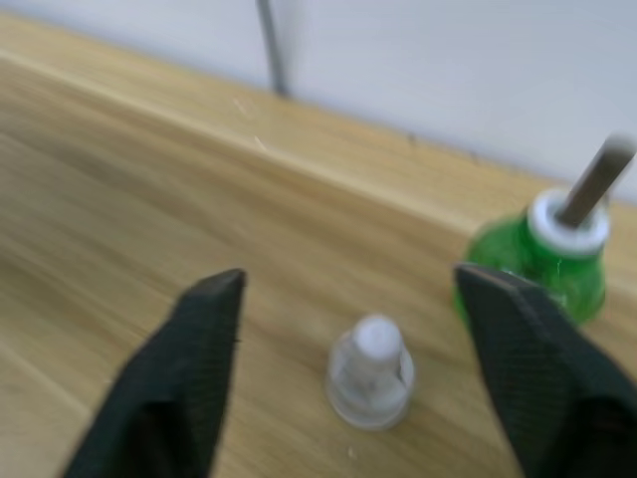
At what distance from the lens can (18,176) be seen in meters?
0.206

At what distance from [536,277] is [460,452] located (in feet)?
0.193

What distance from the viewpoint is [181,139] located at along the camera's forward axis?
22.9 cm

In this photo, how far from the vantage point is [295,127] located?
23.5cm

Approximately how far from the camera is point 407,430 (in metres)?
0.124

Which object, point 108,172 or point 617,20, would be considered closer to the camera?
point 617,20

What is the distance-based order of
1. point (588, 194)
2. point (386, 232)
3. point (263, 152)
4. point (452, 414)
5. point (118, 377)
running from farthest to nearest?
point (263, 152)
point (386, 232)
point (452, 414)
point (588, 194)
point (118, 377)

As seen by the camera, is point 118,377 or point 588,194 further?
point 588,194

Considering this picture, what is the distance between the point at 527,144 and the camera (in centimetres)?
19.7

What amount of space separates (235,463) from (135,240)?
0.106 m

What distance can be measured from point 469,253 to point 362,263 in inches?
1.78

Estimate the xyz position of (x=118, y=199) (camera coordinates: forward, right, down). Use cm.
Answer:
(19.4, -10.0, -1.9)

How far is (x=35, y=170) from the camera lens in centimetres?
21.0

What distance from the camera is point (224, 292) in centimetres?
8.2

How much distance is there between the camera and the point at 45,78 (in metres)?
0.283

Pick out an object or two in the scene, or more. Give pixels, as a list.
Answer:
- clear glossy cap [370,373]

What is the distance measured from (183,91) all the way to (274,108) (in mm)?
68

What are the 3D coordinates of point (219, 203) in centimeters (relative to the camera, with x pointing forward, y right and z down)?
(19.3, -4.9, -1.7)
